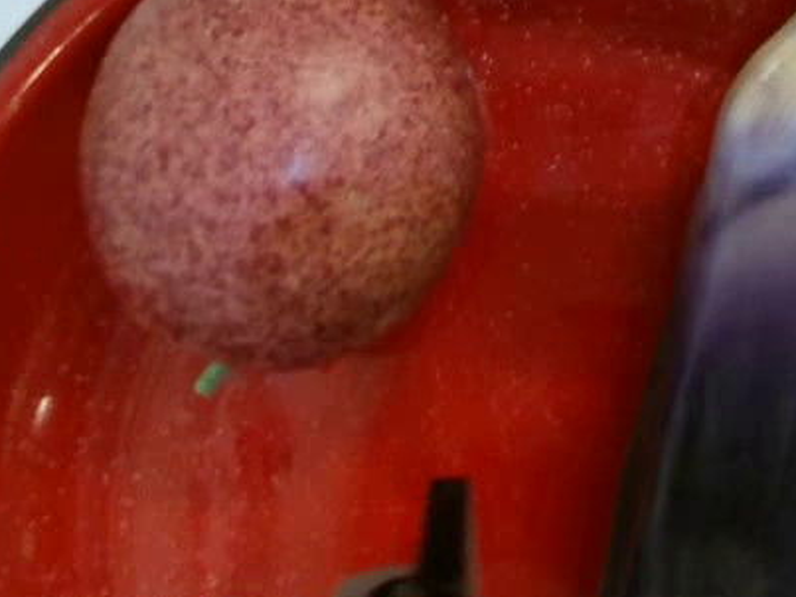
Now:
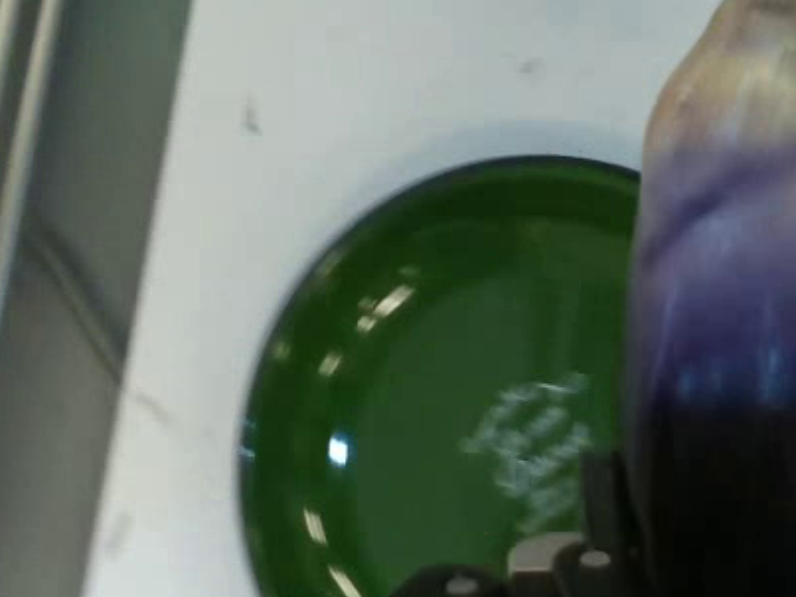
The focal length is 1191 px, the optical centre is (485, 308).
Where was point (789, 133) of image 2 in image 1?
moved
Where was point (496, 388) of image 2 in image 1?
out of view
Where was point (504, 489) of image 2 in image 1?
out of view
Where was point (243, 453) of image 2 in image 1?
out of view
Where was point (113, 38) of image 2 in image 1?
out of view
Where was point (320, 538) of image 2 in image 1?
out of view
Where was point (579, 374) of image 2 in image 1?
out of view
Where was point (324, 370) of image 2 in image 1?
out of view
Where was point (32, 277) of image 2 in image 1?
out of view
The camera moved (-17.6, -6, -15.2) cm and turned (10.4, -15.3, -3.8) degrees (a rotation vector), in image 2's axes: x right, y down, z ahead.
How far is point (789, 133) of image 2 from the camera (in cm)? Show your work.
Same point in image 1: it moved, so can't triangulate
Estimated depth ≈ 13.9 cm
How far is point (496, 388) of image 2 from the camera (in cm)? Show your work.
Same point in image 1: out of view, so can't triangulate
Estimated depth ≈ 45.3 cm
